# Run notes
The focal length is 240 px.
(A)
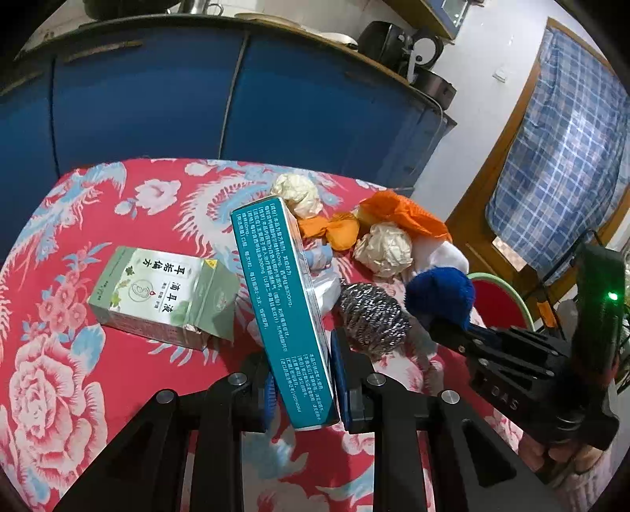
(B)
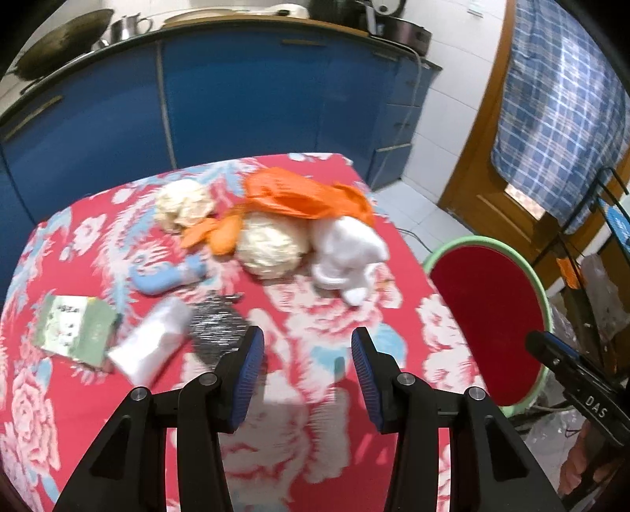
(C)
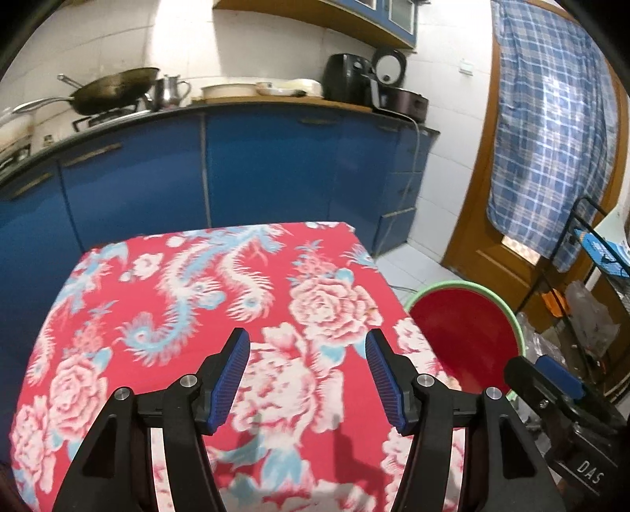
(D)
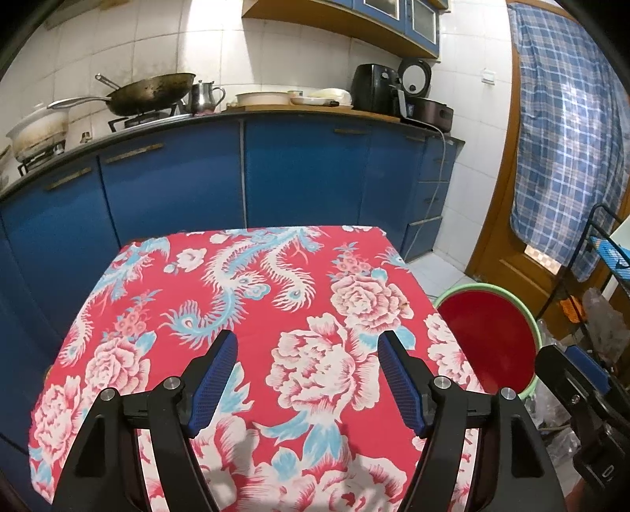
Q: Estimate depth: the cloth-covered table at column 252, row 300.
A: Around 12.7 inches.
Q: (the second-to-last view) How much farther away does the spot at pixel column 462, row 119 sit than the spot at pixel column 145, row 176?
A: Approximately 19.3 inches.
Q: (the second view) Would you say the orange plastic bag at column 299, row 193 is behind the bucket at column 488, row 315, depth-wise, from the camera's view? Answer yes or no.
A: no
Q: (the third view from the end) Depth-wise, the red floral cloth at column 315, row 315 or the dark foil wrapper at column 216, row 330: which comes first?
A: the dark foil wrapper
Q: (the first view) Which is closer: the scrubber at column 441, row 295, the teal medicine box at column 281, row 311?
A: The teal medicine box, I think.
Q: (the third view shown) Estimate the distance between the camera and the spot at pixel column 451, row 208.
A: 48.5 inches, roughly.
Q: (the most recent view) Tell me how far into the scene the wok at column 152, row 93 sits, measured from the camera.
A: Approximately 17.3 inches.
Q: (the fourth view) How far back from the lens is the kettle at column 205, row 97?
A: 28.0 inches.
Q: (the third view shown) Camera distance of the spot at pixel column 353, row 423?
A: 7.5 inches from the camera.
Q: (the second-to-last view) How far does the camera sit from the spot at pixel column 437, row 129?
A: 43.1 inches.
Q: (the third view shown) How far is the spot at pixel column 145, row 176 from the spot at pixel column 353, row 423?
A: Somewhere around 24.8 inches.
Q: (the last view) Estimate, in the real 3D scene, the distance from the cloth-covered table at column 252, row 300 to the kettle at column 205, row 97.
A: That's roughly 34.7 inches.
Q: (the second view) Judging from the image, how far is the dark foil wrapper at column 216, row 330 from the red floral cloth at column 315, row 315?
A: About 3.2 inches.
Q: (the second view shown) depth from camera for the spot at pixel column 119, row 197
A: 10.1 inches from the camera.
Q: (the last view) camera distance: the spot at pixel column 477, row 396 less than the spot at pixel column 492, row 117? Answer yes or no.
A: yes
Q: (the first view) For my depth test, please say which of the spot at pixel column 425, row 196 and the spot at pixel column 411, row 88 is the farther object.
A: The spot at pixel column 425, row 196 sits farther back.
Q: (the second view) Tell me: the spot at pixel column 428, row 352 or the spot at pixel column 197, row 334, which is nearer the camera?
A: Pretty sure it's the spot at pixel column 197, row 334.
